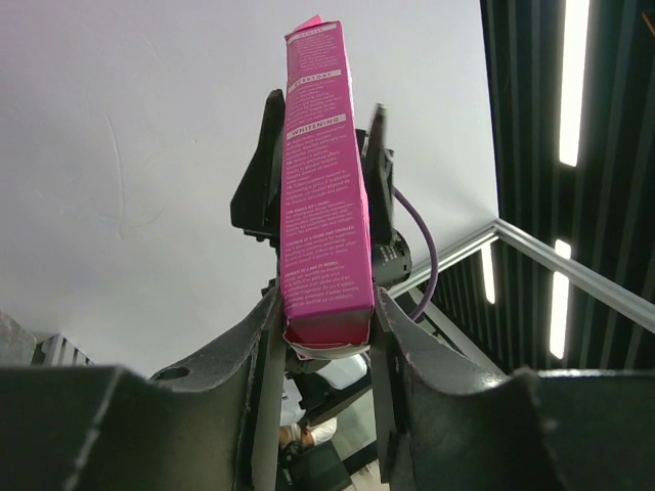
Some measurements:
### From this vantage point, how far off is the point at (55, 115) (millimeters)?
Around 535 mm

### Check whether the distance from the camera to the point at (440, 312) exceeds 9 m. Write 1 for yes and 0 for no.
0

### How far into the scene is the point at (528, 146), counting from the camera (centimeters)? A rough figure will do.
Around 252 cm

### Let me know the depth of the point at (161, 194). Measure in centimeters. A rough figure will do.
Around 65 cm

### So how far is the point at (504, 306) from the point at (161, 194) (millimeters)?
Around 3563 mm

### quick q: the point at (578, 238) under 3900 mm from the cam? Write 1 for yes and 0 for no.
1

